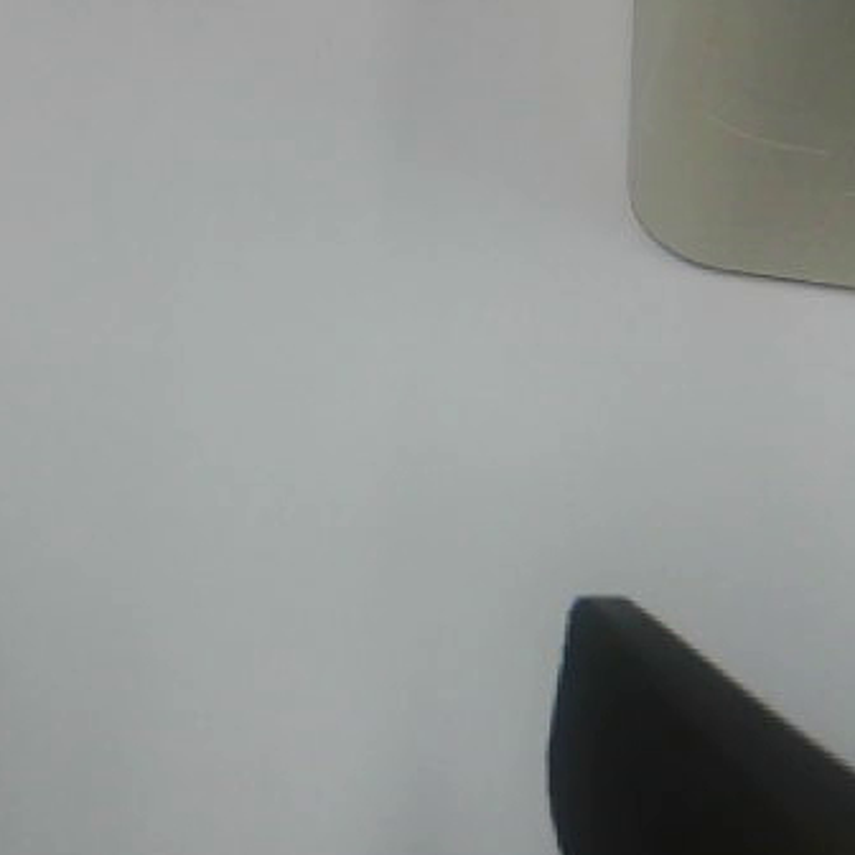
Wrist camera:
**Work out how far the gripper fingertips are from the beige container located at (x=853, y=36).
1: 59.1 centimetres
2: 125.6 centimetres
3: 27.8 centimetres**
3

